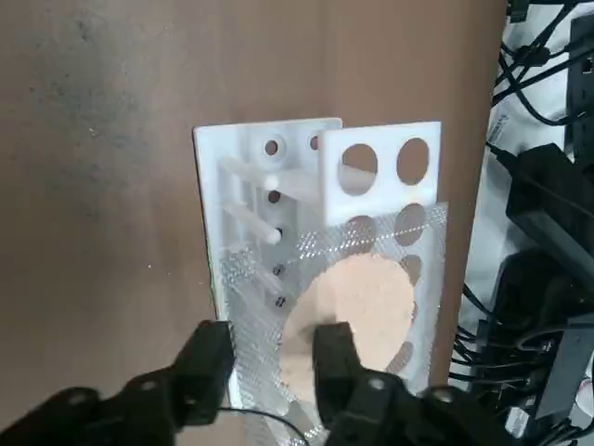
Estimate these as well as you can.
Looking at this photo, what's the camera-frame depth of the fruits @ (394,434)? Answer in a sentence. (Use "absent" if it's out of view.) absent
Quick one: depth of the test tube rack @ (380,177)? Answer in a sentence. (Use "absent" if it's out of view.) From the lens, the test tube rack @ (380,177) is about 16.6 cm away.
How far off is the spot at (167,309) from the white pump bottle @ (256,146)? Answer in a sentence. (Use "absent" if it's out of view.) absent
